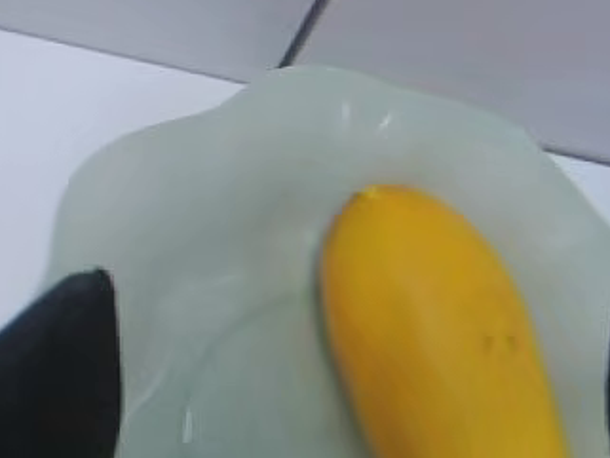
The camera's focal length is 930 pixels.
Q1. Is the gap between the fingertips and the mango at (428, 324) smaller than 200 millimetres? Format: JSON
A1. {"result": true}

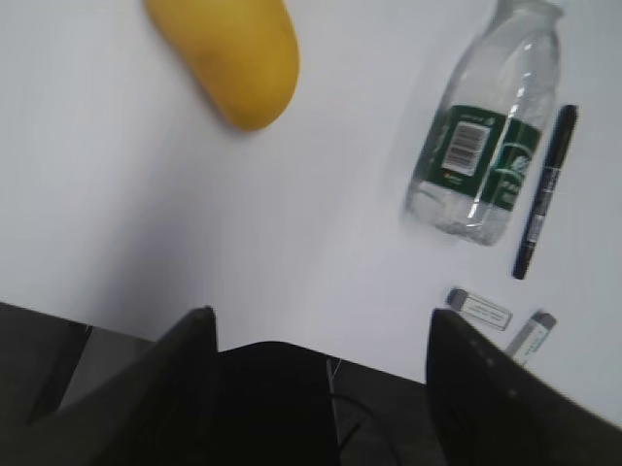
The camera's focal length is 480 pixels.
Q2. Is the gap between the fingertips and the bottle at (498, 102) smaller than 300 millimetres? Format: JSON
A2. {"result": true}

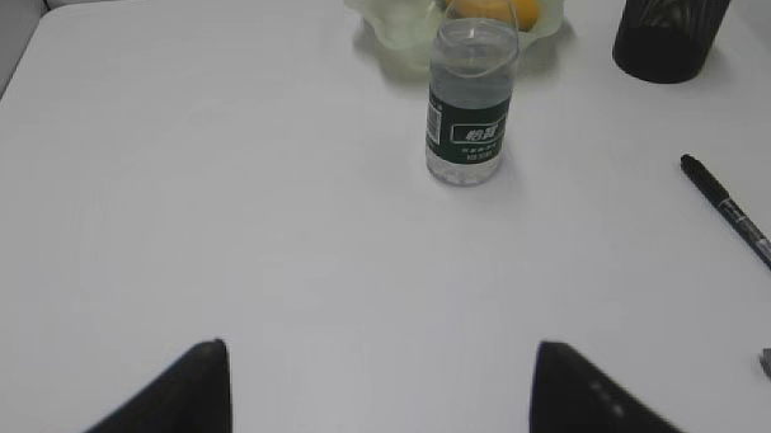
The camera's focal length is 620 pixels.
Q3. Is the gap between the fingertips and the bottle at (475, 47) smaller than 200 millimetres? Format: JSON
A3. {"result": false}

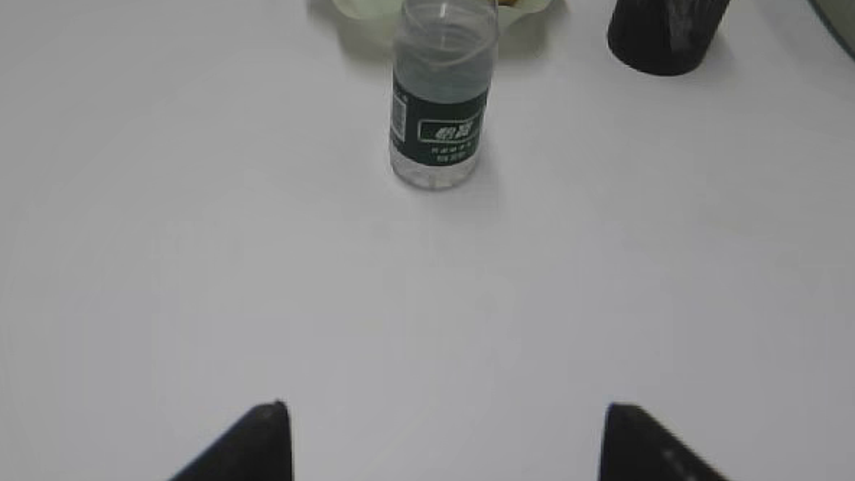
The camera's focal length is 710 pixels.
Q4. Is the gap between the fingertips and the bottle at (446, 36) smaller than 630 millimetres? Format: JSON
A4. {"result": true}

